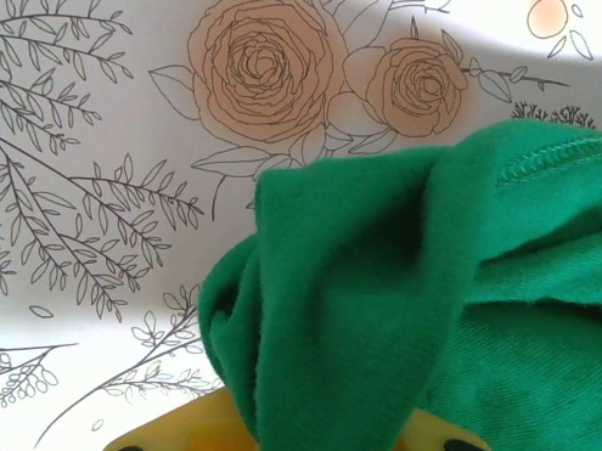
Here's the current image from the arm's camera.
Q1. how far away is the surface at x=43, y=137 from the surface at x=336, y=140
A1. Roughly 7.3 centimetres in a straight line.

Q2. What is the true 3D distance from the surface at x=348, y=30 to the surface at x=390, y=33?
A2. About 1.2 centimetres apart.

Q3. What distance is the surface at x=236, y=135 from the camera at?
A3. The camera is 12.0 centimetres from the surface at x=236, y=135.

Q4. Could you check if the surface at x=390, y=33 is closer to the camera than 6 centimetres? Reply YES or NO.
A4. NO

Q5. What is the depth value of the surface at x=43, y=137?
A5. Close to 11.1 centimetres.

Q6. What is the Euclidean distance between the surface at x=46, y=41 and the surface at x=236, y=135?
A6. I get 5.0 centimetres.

